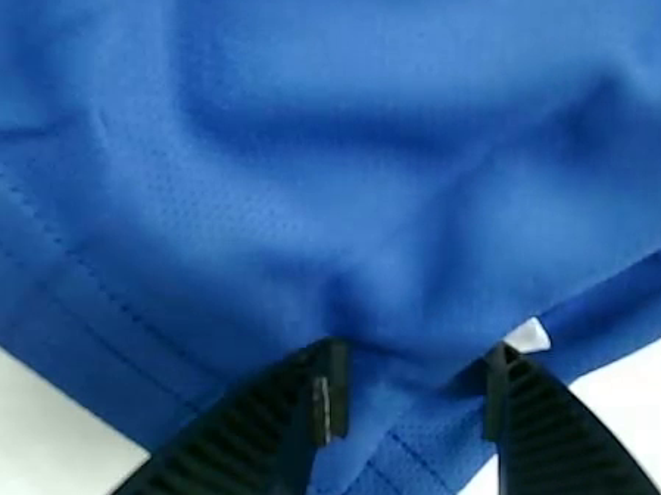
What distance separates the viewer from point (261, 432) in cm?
9.9

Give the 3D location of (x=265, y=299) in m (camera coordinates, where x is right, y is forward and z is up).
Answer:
(-0.012, 0.120, -0.009)

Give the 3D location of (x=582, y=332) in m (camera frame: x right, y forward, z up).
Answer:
(0.052, 0.134, -0.017)

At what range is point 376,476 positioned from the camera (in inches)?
5.35

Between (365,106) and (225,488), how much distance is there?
6.4 cm

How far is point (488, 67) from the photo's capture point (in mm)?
110

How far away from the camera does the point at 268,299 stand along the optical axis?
120 millimetres

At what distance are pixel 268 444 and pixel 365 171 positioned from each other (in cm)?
5.0

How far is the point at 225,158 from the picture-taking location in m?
0.115

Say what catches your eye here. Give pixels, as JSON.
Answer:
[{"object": "blue shirt", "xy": [377, 134]}]

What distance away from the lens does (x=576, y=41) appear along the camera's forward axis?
10.9 centimetres

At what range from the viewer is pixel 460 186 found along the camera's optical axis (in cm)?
12.0

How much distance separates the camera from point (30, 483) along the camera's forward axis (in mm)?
156
